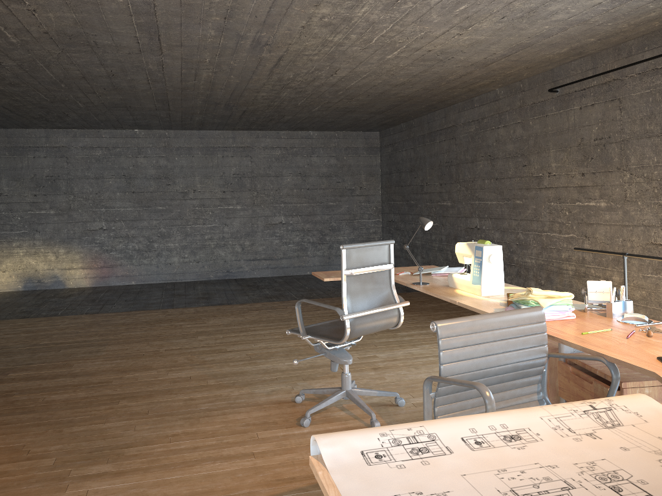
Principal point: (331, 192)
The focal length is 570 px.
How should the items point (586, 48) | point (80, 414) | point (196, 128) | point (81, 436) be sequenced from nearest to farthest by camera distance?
1. point (81, 436)
2. point (80, 414)
3. point (586, 48)
4. point (196, 128)

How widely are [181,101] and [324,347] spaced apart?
4553mm

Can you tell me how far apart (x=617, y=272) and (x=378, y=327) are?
8.89 feet

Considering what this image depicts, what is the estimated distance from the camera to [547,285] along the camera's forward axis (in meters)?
5.83

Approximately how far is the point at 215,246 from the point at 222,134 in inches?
77.3

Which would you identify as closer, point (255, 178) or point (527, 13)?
point (527, 13)

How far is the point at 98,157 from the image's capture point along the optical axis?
31.0 ft

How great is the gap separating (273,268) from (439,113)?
408 centimetres

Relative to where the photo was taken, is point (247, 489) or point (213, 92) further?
point (213, 92)

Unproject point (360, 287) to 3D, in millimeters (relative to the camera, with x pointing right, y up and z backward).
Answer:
(167, -536, -3233)

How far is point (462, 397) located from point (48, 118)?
787cm

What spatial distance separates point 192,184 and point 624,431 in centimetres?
911

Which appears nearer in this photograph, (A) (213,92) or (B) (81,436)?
(B) (81,436)

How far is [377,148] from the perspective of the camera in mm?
10682

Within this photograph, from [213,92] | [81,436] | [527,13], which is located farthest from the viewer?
[213,92]

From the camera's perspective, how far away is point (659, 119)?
4.42m

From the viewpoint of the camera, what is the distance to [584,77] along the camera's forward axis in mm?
5237

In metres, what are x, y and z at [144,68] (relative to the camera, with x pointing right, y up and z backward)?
(-1.72, 1.15, -5.26)

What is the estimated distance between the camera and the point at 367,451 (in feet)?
3.84

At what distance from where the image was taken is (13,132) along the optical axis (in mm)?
9133

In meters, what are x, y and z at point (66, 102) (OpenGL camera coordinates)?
(-3.20, 1.09, -6.90)

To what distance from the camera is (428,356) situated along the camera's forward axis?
453 centimetres

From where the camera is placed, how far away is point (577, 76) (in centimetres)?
533
